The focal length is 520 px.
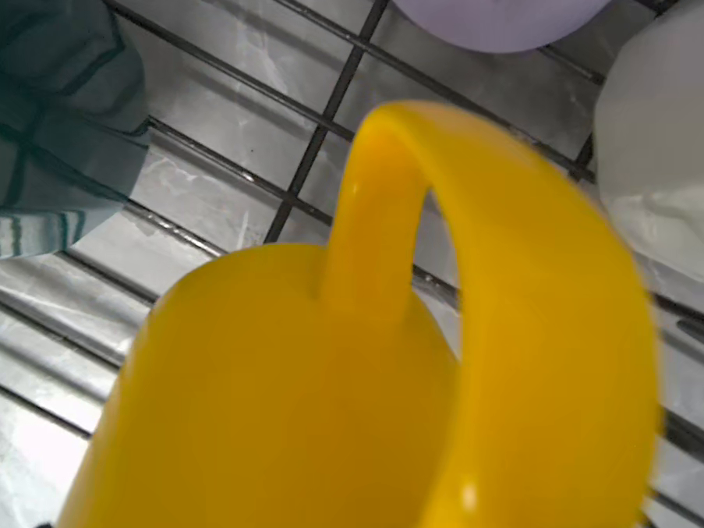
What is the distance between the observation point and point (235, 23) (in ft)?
0.587

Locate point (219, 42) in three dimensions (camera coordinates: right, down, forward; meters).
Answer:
(-0.047, -0.073, 0.179)

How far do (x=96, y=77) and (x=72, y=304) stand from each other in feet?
0.315

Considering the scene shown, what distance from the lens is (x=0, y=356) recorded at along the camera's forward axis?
0.614 feet

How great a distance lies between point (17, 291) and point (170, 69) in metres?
0.098

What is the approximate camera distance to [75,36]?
0.381 feet

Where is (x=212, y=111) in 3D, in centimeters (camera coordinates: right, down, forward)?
(-5.0, -5.1, 18.2)

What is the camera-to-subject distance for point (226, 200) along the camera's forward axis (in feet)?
0.614

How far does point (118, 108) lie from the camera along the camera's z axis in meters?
0.136

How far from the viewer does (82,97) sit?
117 millimetres

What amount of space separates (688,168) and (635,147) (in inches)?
0.73

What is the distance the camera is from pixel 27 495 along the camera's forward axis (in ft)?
0.646

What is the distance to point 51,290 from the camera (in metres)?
0.186

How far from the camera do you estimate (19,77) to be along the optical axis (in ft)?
0.306

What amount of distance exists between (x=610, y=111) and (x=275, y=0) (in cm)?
10.3

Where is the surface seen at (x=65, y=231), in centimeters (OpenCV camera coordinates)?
(-8.2, -0.9, 13.9)
